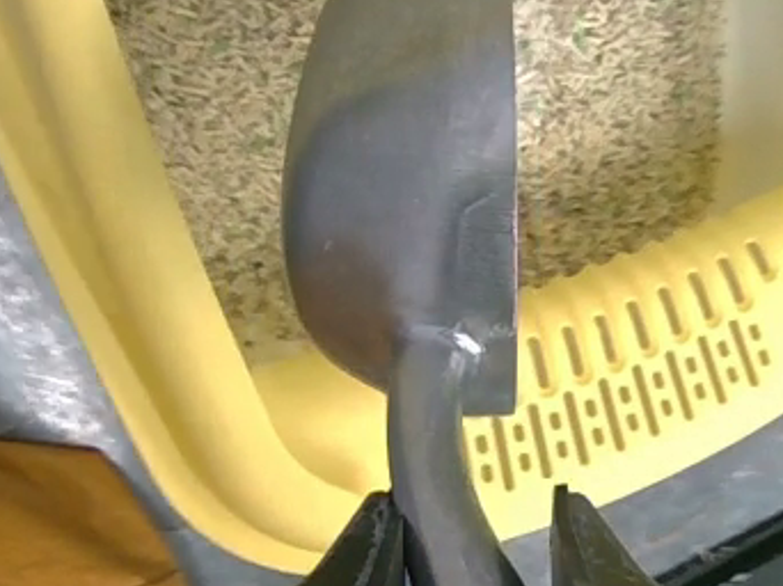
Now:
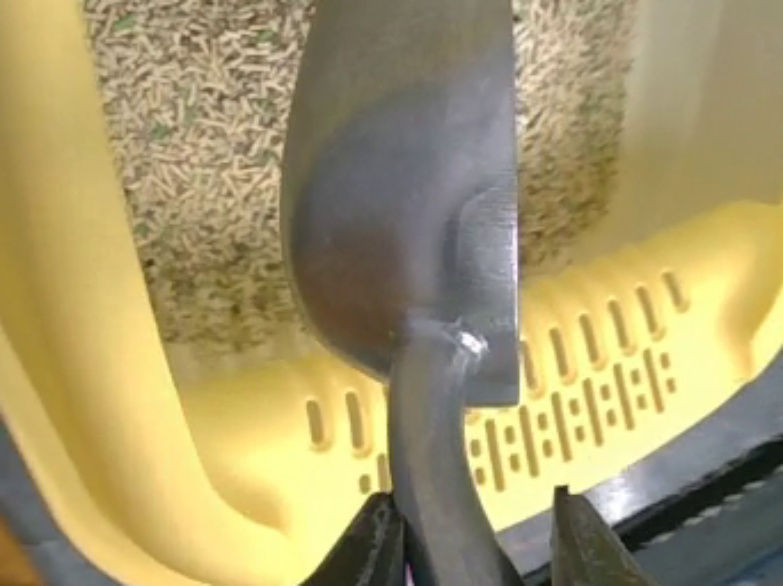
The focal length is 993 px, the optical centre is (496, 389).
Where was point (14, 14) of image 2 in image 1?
[48, 4]
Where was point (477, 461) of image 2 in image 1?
[556, 435]
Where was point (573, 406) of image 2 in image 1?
[657, 379]
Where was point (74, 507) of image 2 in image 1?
[171, 470]
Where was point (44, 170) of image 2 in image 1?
[93, 143]
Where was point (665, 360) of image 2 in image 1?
[754, 331]
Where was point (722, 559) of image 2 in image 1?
out of view
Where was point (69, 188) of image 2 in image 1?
[117, 159]
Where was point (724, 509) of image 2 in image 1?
out of view
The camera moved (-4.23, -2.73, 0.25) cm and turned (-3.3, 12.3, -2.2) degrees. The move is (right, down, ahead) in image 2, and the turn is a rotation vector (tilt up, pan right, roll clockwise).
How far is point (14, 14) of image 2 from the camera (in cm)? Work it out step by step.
Match in image 1: (48, 4)
Lens distortion: small
Without the rotation = (48, 4) rotated by (3.3, -12.3, 2.2) degrees = (-239, -146)
Disparity in x = -239 - 14 = -253 px
Pixels from centre = -239 - 496 = -735 px
Depth = (focal length * move right - pixels from centre * move ahead) / disparity = (993 * (-4.23) - (-735) * 0.25) / (-253) = (-4200.39 - (-183.75)) / (-253) = -4016.64 / (-253) = 15.9 cm
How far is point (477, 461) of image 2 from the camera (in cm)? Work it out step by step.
Match in image 1: (556, 435)
Lens distortion: small
Without the rotation = (556, 435) rotated by (3.3, -12.3, 2.2) degrees = (341, 376)
Disparity in x = 341 - 477 = -136 px
Pixels from centre = 341 - 496 = -155 px
Depth = (focal length * move right - pixels from centre * move ahead) / disparity = (993 * (-4.23) - (-155) * 0.25) / (-136) = (-4200.39 - (-38.75)) / (-136) = -4161.64 / (-136) = 30.6 cm
